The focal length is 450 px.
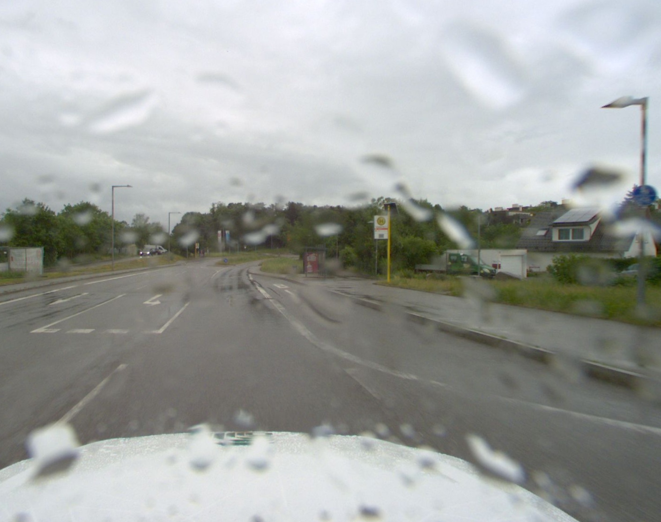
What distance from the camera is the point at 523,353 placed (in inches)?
290

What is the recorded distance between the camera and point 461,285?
17916 mm

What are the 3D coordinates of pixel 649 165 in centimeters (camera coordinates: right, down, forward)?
(609, -187, 1067)

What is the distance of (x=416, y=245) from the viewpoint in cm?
4228

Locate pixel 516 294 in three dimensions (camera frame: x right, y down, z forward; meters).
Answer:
(5.03, 0.94, 14.47)

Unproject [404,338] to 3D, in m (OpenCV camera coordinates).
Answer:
(1.19, 1.35, 8.49)

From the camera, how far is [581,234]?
5334 centimetres

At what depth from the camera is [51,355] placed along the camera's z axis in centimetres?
606

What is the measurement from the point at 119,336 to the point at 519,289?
11.4 metres

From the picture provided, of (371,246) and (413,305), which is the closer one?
(413,305)

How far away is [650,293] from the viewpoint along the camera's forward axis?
1112 cm

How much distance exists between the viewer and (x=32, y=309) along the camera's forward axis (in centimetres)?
1112

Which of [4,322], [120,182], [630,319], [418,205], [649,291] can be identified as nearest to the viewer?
[4,322]

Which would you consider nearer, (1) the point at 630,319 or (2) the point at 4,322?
(2) the point at 4,322

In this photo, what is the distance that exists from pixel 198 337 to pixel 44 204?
143 feet

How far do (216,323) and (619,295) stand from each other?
9.25 metres

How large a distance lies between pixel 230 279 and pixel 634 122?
62121 mm

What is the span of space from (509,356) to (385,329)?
2668 mm

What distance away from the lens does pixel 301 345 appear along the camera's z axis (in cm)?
754

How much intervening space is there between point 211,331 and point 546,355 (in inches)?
217

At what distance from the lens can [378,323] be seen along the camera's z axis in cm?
1031

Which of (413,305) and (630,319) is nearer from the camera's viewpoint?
(630,319)

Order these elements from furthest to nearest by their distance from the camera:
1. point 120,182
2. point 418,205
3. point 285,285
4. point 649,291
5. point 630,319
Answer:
point 418,205 → point 120,182 → point 285,285 → point 649,291 → point 630,319
